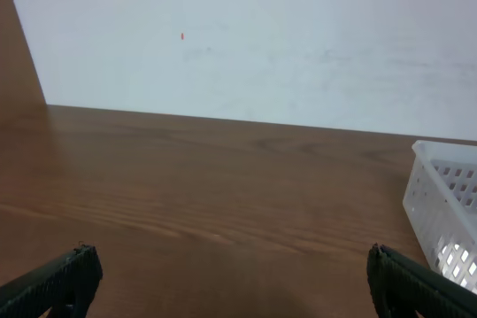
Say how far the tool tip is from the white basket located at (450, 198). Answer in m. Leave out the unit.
0.267

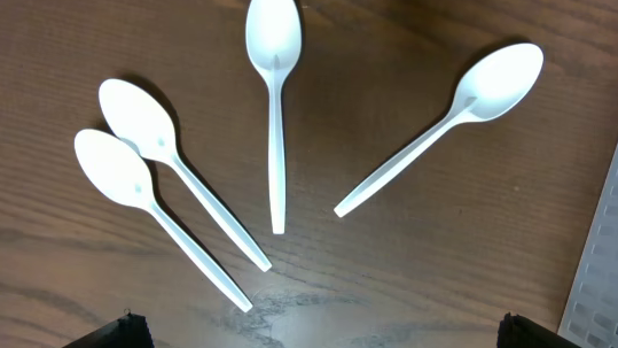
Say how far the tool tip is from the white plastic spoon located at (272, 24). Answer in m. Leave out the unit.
0.218

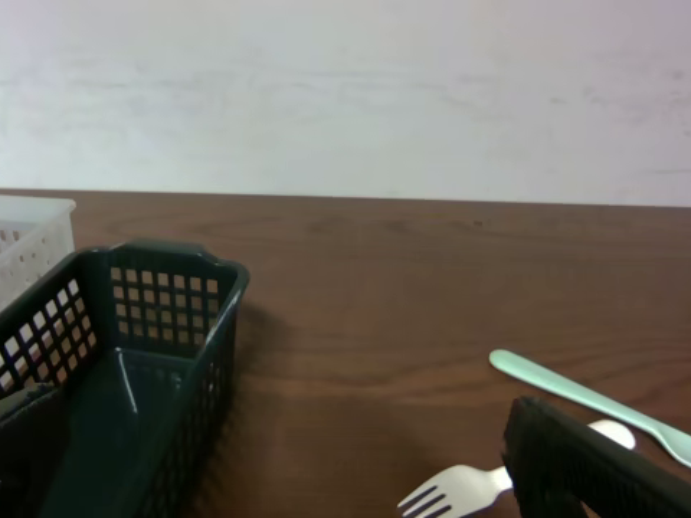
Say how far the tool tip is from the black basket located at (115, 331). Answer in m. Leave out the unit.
0.282

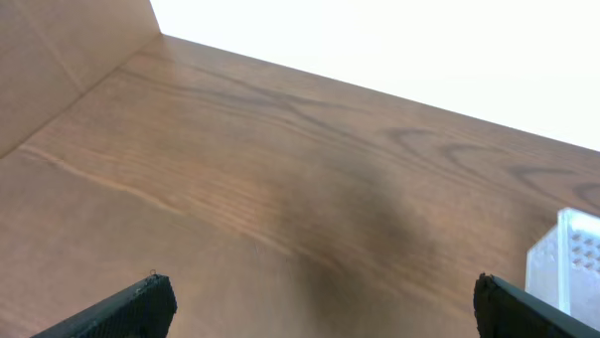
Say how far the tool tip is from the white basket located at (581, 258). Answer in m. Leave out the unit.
0.436

